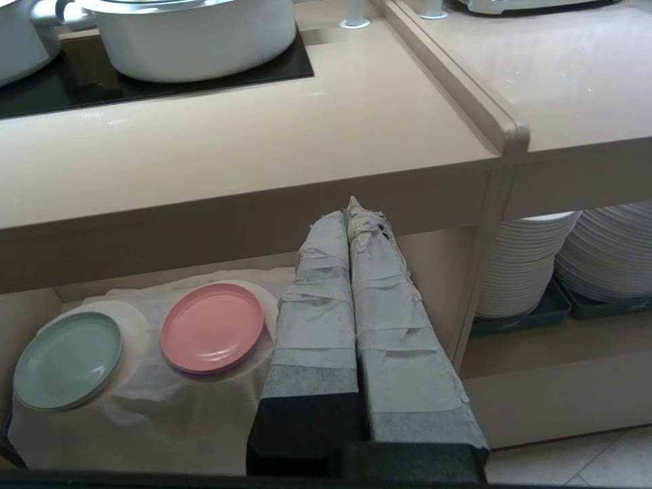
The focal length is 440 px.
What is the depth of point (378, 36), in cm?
73.6
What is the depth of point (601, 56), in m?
0.618
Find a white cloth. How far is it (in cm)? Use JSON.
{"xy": [168, 425], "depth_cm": 75.4}
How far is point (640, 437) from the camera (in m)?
1.054
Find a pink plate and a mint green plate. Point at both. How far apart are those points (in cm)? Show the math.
Pink plate: at (214, 321), depth ≈ 82.1 cm
Mint green plate: at (68, 360), depth ≈ 78.8 cm
Gap across the image ≈ 26.7 cm
Depth gap = 82.1 - 78.8 = 3.3 cm
Straight-line distance = sqrt(gap across the image^2 + depth gap^2) = sqrt(26.7^2 + 3.3^2) = 26.9 cm
